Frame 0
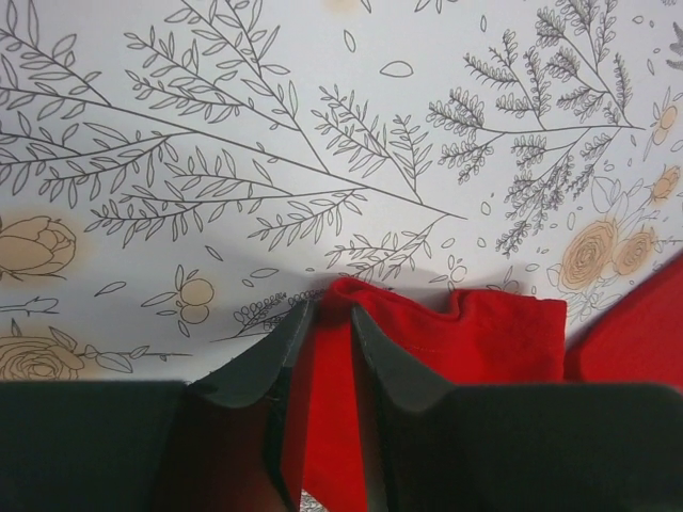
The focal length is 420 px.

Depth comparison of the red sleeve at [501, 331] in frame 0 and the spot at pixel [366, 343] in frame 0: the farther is the red sleeve at [501, 331] in frame 0.
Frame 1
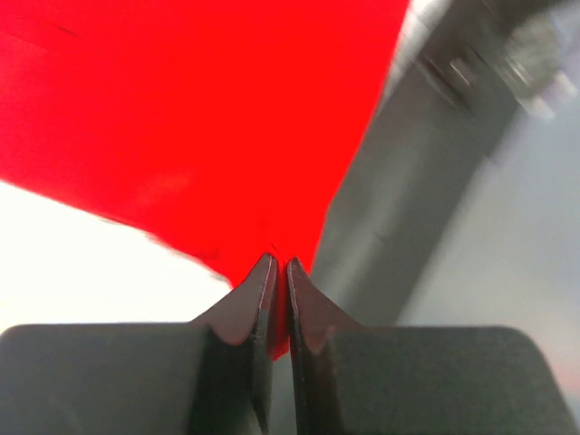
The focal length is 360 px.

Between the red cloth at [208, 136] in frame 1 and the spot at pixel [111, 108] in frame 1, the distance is 5 cm.
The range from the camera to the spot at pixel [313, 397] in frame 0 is 17 cm.
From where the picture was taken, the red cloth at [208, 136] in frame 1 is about 20 cm away.
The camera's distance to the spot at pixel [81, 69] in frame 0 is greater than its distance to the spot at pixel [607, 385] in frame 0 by 6 cm.
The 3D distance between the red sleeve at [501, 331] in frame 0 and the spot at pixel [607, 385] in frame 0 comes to 17 cm.
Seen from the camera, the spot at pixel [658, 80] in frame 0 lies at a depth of 18 cm.
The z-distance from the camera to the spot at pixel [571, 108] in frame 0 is 16 cm.
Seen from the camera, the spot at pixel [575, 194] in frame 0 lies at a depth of 19 cm.
